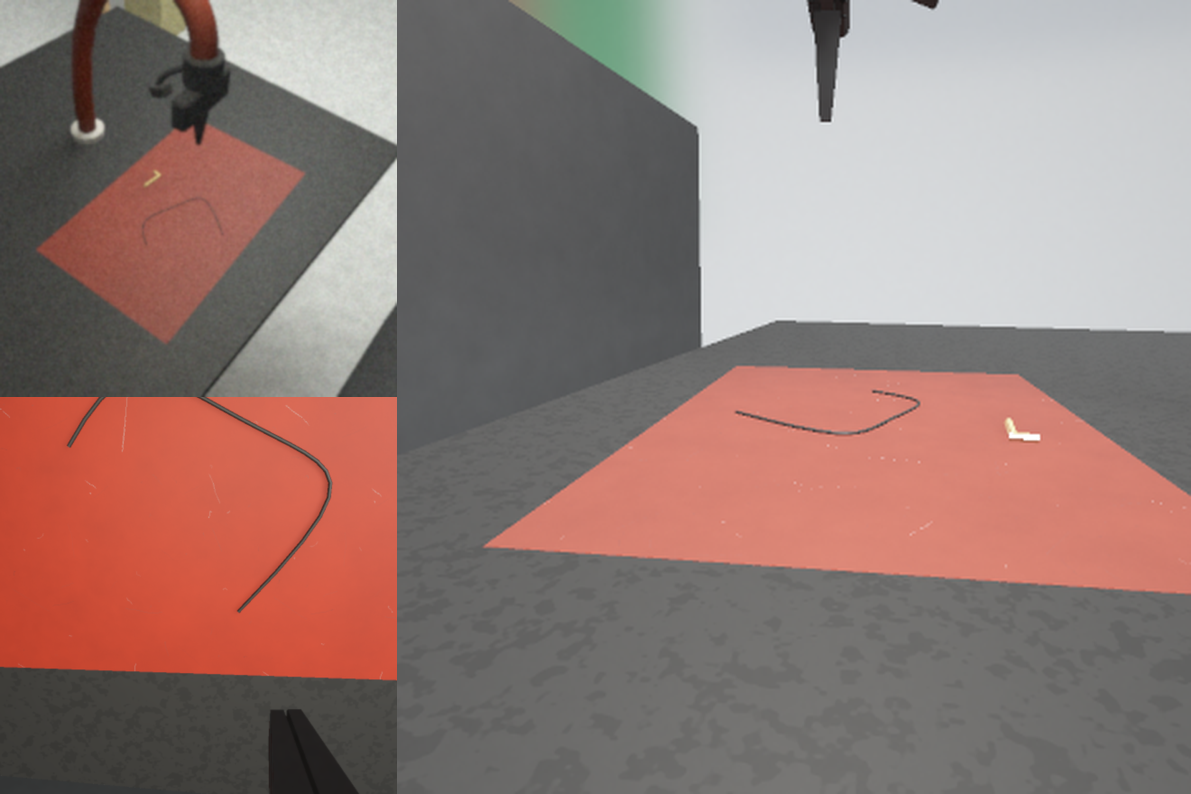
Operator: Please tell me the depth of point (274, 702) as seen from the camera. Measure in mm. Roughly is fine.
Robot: 412
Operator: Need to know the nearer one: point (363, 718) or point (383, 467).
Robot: point (383, 467)
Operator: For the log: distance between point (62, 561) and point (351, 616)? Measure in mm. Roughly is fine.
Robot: 237
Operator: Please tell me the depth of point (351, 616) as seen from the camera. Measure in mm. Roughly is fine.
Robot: 381
